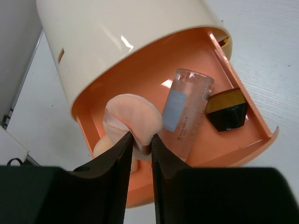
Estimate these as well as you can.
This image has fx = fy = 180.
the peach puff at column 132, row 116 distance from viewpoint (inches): 6
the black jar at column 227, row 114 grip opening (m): 0.04
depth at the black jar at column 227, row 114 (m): 0.18
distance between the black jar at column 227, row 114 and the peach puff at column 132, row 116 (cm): 10
